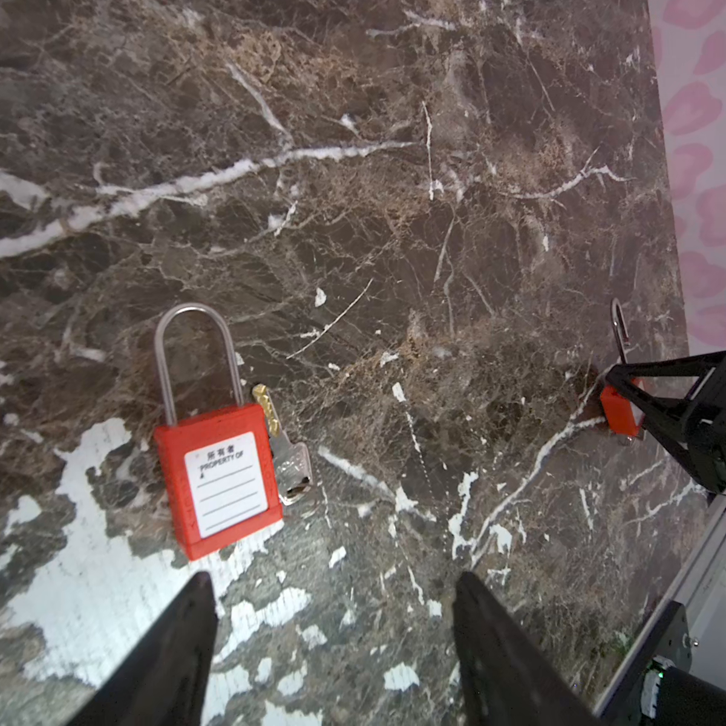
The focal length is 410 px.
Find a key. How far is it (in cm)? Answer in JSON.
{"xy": [292, 455], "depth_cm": 18.6}
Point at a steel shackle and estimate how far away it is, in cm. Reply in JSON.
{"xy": [175, 311], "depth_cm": 15.2}
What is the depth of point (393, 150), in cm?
23.3
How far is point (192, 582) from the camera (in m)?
0.090
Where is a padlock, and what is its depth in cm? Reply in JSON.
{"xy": [211, 449], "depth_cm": 15.0}
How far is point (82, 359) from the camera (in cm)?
14.5
